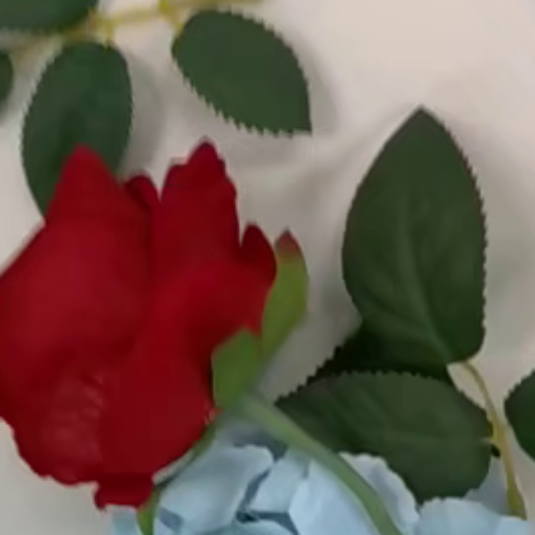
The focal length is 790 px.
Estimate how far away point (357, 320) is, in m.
0.233
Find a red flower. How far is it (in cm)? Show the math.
Location: (115, 340)
Opposite edges: (33, 240), (209, 377)
Apparent size = √((209 - 33)² + (377 - 240)²) = 223 px
Actual size ≈ 4.8 cm
Depth = focal length · actual size / apparent size = 790 · 4.8 / 223 = 17.0 cm
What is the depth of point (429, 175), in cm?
20.4
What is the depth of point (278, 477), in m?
0.196
